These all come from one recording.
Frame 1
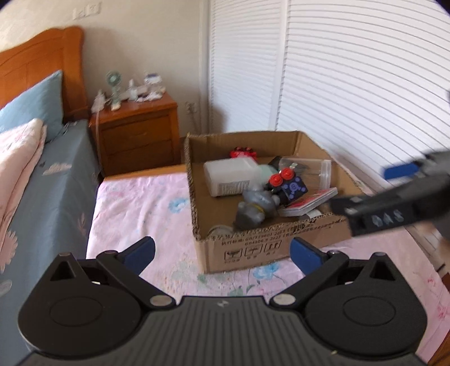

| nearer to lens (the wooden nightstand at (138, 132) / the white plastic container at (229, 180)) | The white plastic container. |
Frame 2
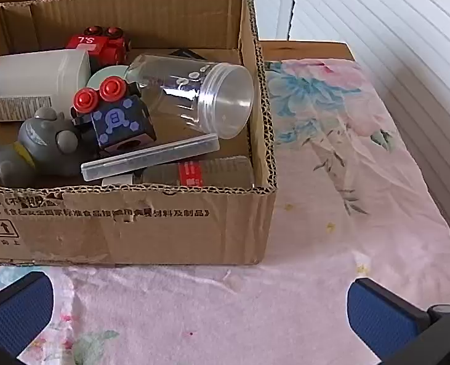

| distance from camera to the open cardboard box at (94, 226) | 25 cm. |
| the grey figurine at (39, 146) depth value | 29 cm. |
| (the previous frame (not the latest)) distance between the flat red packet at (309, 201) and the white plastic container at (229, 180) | 12 cm. |
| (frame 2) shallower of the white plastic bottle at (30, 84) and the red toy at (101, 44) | The white plastic bottle. |
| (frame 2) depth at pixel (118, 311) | 27 cm. |
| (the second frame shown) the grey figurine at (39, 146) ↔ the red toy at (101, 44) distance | 14 cm. |
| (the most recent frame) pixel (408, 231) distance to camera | 31 cm. |
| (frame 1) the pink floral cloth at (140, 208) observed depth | 34 cm. |
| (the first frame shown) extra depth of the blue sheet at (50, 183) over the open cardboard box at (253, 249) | 29 cm. |
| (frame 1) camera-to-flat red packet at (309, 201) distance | 27 cm. |
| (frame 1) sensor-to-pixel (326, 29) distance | 43 cm. |
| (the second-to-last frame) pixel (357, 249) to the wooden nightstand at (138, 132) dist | 106 cm. |
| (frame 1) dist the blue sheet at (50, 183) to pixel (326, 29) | 99 cm. |
